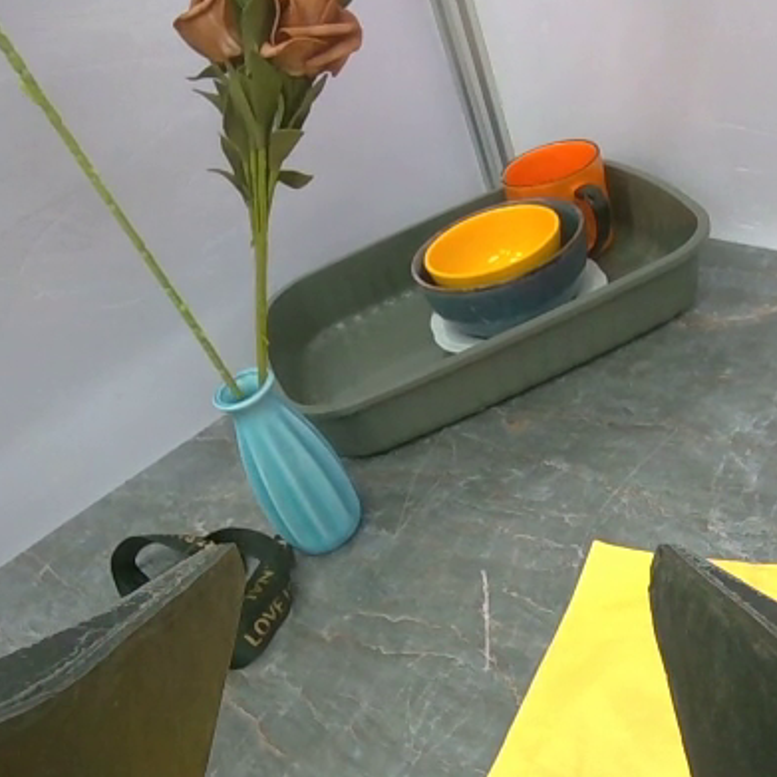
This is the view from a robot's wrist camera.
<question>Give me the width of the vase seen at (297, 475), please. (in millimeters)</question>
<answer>52 millimeters.</answer>
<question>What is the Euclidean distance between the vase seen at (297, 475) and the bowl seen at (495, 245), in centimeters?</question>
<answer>26.9 centimeters.</answer>
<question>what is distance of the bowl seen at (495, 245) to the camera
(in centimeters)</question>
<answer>62.4 centimeters.</answer>
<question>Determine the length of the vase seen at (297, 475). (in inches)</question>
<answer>5.0 inches.</answer>
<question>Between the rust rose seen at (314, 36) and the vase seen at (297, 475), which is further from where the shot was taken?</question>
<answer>The vase.</answer>
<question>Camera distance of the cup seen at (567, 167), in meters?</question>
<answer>0.674 meters.</answer>
